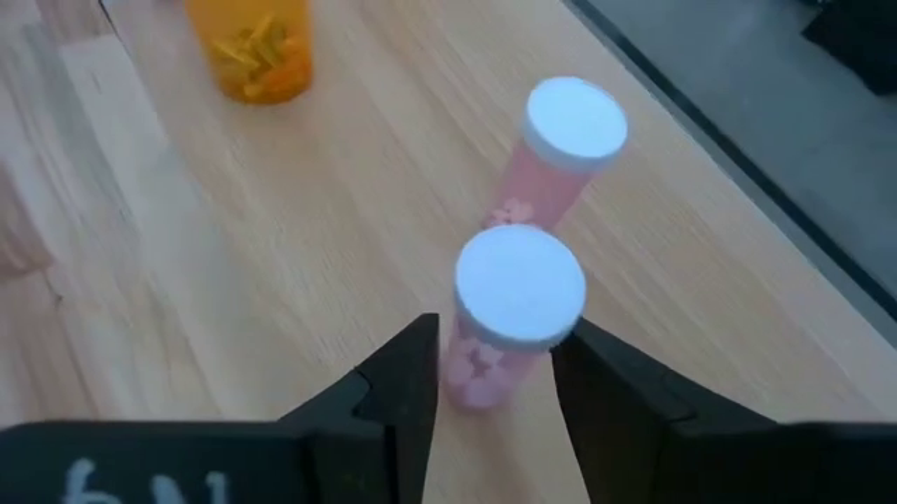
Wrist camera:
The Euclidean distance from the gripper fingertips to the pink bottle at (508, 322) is 2.5 centimeters.
